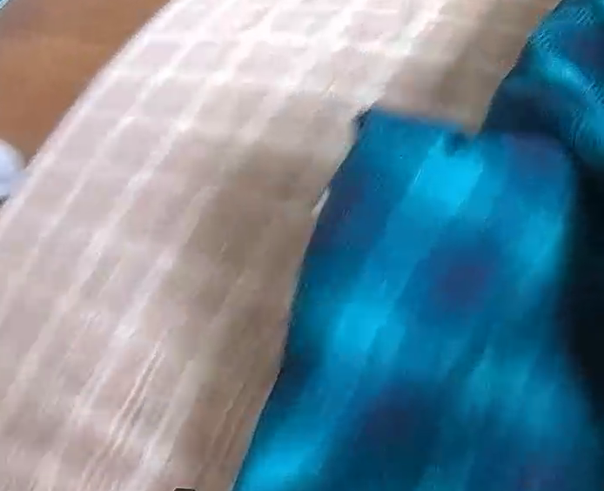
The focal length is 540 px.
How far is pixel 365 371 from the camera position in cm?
17.3

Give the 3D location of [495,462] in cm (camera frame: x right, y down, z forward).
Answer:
(6.1, 6.6, 14.9)

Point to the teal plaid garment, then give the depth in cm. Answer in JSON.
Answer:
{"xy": [549, 415], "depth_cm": 15.2}

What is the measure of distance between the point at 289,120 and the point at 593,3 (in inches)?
7.12

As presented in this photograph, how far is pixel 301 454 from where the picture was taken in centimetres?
16.6

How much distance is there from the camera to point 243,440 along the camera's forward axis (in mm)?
204

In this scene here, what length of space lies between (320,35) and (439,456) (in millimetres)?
268

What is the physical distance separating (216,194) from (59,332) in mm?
111

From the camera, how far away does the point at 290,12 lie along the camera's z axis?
0.351 meters

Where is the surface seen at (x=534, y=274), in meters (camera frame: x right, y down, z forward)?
(0.083, 0.008, 0.178)

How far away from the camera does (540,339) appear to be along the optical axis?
0.545 feet

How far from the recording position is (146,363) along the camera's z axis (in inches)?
9.44

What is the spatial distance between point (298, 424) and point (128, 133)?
0.767 feet

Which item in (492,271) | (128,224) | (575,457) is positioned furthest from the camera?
(128,224)

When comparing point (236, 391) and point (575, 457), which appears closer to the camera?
point (575, 457)

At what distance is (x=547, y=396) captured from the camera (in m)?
0.156

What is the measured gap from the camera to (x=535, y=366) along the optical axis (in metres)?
0.162

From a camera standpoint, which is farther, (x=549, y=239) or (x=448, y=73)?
(x=448, y=73)
